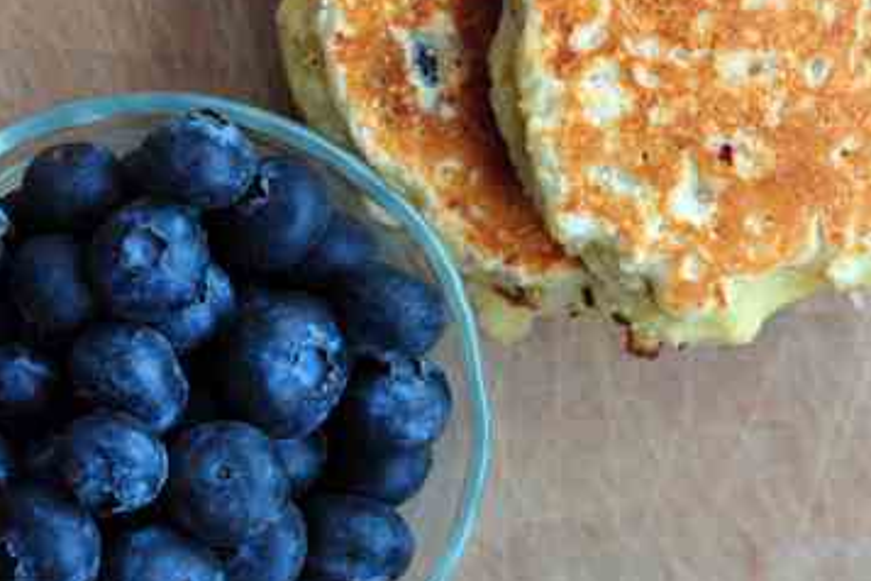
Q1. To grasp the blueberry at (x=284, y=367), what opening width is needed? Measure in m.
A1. 0.016 metres.

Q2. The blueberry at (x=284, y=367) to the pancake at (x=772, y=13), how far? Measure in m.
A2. 0.077 metres.

